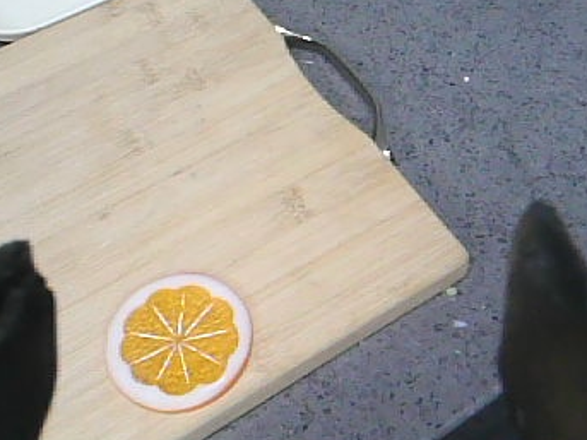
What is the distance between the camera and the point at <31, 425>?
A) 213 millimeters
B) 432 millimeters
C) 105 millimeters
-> C
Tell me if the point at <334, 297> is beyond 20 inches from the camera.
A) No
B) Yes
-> A
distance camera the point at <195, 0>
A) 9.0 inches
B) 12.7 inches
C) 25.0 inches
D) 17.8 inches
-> D
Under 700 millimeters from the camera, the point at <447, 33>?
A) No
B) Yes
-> B
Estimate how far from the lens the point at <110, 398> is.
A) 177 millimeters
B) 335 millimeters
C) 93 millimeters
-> B
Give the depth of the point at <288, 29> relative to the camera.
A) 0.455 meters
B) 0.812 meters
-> A
